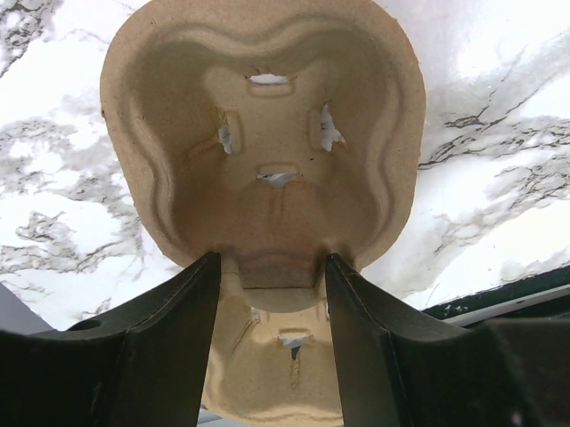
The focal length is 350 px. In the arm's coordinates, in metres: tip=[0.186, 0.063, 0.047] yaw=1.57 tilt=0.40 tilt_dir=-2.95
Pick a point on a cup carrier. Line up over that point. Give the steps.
Cup carrier: pixel (268, 133)
Going straight down, the gripper lands at: (272, 261)
Error right in the image: about -0.004 m
Error up in the image: about 0.048 m
Image right, in the arm's axes = (cos(yaw), sin(yaw)) = (cos(1.57), sin(1.57)) = (0.001, 1.000)
Image up, in the arm's axes = (-sin(yaw), cos(yaw)) = (-1.000, 0.001)
Move = error right * image right + error up * image up = -0.004 * (0.001, 1.000) + 0.048 * (-1.000, 0.001) = (-0.048, -0.004) m
New position = tip + move = (0.186, 0.063) + (-0.048, -0.004) = (0.138, 0.059) m
Length of the move = sqrt((-0.048)^2 + (-0.004)^2) = 0.048 m
Lined up to begin with (within 0.02 m)? 0.048 >= 0.02, so no
